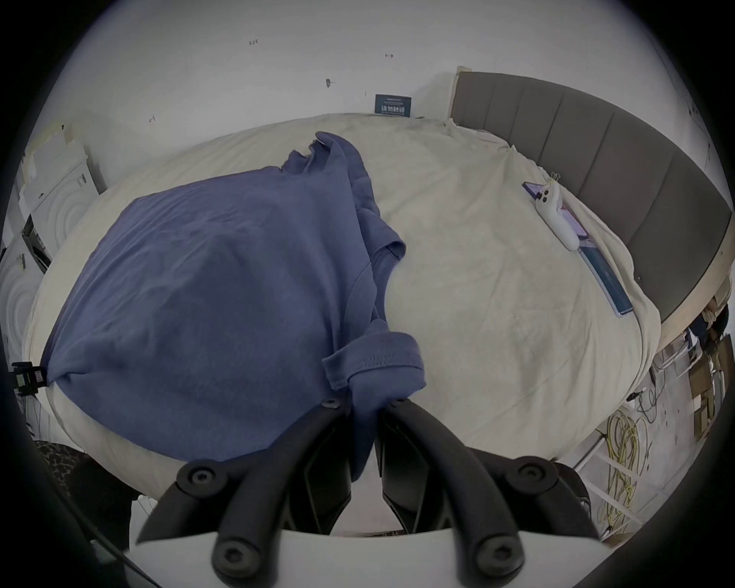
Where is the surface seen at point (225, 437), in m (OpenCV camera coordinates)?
(-0.096, 0.097, 0.105)

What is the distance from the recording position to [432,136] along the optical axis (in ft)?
1.577

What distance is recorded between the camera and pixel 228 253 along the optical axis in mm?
186

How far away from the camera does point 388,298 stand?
174 mm

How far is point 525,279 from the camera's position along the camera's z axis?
19.5 cm

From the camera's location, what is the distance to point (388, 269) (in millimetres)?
190

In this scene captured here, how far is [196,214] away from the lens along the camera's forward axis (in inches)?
9.30

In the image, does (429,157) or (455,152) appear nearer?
(429,157)

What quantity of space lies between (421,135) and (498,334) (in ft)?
1.888

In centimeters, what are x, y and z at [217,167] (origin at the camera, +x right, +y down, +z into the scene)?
(-33.6, -28.5, 35.4)

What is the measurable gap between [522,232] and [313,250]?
0.889 feet

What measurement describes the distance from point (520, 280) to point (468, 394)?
139 mm

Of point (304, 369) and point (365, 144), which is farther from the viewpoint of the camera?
point (365, 144)

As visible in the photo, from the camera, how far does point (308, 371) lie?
13.7 centimetres

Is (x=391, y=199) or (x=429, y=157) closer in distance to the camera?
(x=391, y=199)

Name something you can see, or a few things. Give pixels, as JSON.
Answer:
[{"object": "padded headboard", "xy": [596, 150]}]

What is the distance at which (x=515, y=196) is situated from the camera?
30.2 cm

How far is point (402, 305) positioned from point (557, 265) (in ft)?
0.751
